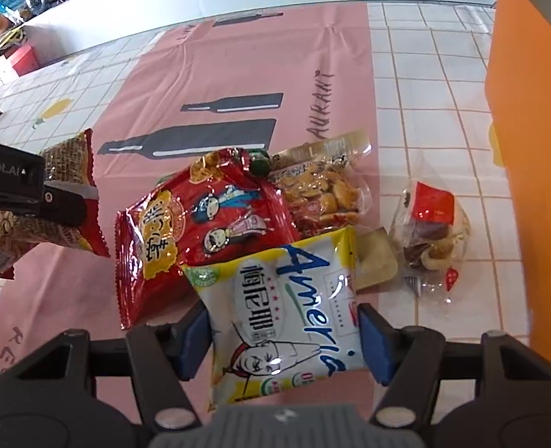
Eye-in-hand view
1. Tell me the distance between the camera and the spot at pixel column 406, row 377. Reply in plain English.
The scene depth at the spot at pixel column 406, row 377 is 6.9 centimetres.
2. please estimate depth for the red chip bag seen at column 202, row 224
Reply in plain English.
The distance between the lens and the red chip bag seen at column 202, row 224 is 21.3 centimetres.
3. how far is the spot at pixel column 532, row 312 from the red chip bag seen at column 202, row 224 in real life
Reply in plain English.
Between the red chip bag seen at column 202, row 224 and the spot at pixel column 532, row 312, the distance is 19.5 centimetres.
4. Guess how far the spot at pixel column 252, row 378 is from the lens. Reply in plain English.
The distance between the lens and the spot at pixel column 252, row 378 is 12.2 centimetres.
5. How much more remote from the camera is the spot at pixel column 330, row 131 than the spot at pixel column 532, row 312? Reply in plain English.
The difference in camera distance, the spot at pixel column 330, row 131 minus the spot at pixel column 532, row 312, is 12.2 centimetres.
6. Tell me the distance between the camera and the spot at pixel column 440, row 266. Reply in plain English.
The distance from the camera to the spot at pixel column 440, row 266 is 18.2 centimetres.
